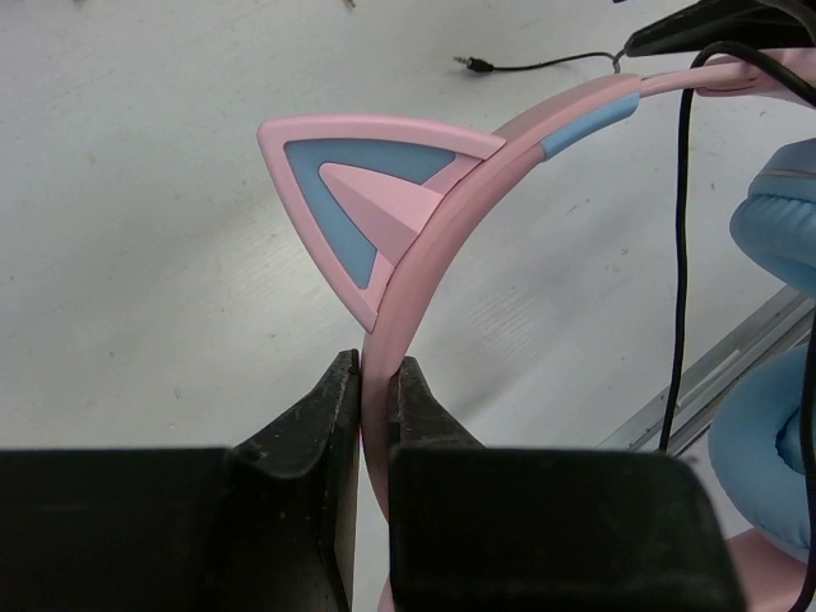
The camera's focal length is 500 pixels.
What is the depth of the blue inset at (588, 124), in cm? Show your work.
Real span ≈ 2.3 cm
Edge pixels: (543, 148), (639, 98)
Span in pixels = √((639 − 543)² + (148 − 98)²) = 108 px
Distance = focal length × real span / span in pixels = 500 × 2.3 / 108 = 10.6 cm
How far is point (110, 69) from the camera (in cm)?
30.3
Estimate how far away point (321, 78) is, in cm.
33.2
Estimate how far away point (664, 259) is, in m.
0.388
